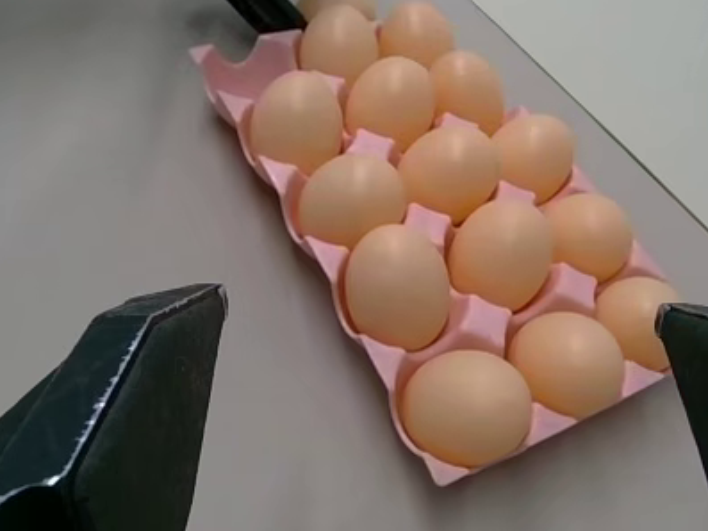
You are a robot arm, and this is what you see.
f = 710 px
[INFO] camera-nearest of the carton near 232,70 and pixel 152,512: Pixel 152,512.
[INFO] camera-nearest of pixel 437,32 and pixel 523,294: Pixel 523,294.
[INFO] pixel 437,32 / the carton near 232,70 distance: 0.107 m.
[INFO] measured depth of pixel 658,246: 0.347 m.
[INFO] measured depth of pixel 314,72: 0.343 m.
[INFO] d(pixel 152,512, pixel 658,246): 0.326 m.
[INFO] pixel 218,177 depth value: 0.328 m.
